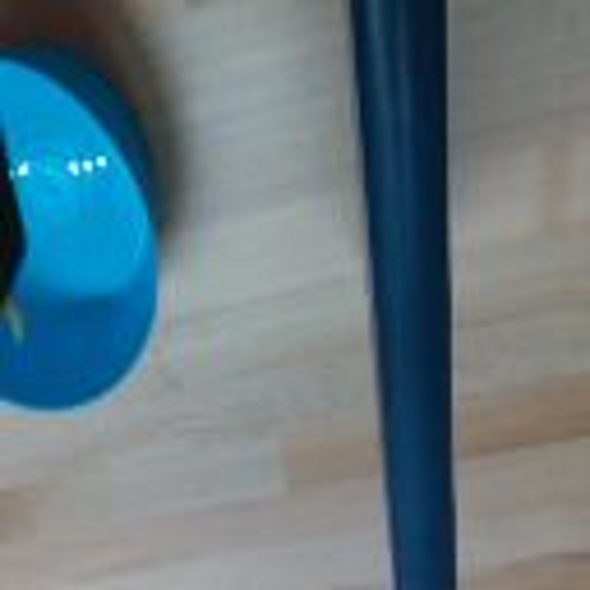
Which is closest to the camera between the surface at <149, 449> and the surface at <131, 246>?
surface at <131, 246>
i need the depth for the surface at <16, 89>
Give it in meters. No need to be exact. Digits only.
0.25
What distance is there between the surface at <283, 135> and the surface at <159, 472> (meters)? No need to be exact. Digits only.
0.18
Tell me how much more distant the surface at <159, 472> is than the blue bowl at <71, 232>. Give it in meters. No need to be exact. Digits only.
0.07
